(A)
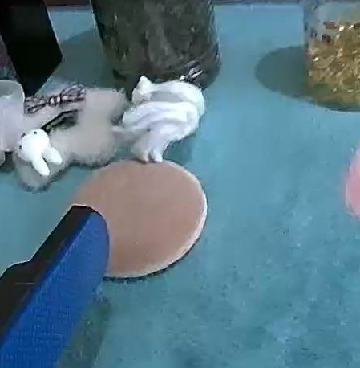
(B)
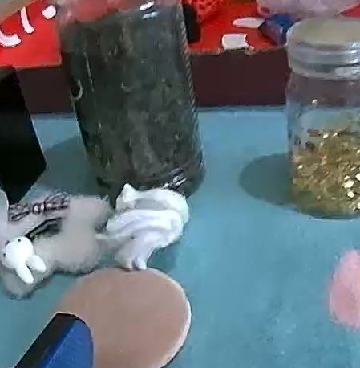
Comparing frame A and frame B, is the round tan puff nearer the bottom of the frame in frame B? yes
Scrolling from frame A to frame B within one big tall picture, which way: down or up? up
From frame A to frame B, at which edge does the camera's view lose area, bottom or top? bottom
